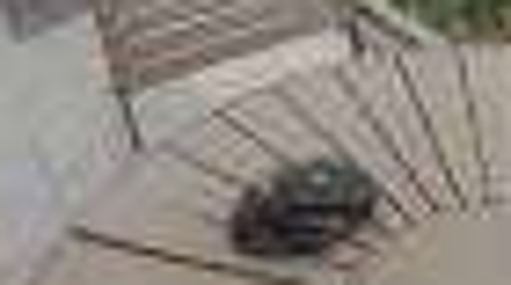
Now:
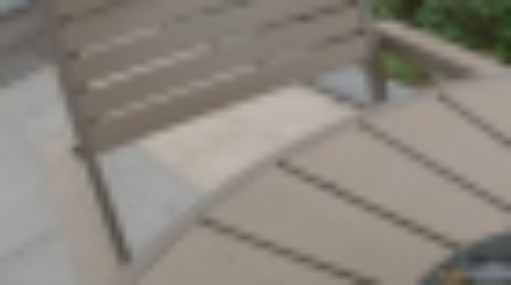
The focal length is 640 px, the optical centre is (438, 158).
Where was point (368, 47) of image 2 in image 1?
[347, 15]
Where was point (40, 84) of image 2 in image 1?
[90, 25]
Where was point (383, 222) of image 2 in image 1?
[264, 154]
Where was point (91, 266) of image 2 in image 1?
[111, 175]
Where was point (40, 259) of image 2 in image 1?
[88, 175]
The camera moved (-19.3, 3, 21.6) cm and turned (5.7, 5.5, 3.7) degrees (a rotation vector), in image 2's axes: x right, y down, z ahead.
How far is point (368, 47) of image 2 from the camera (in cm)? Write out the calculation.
Same point in image 1: (347, 15)
Lens distortion: small
With the camera's turn undone = (347, 15) rotated by (-5.7, -5.5, -3.7) degrees = (278, 87)
Shift in x = 278 - 368 = -90 px
Pixels from centre = 278 - 438 = -160 px
Depth = (focal length * move right - pixels from centre * move ahead) / shift = (640 * (-19.3) - (-160) * 21.6) / (-90) = (-12352 - (-3456)) / (-90) = -8896 / (-90) = 98.8 cm
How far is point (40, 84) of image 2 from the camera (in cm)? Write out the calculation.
Same point in image 1: (90, 25)
Lens distortion: too large to triangulate
Depth ~ 234.5 cm
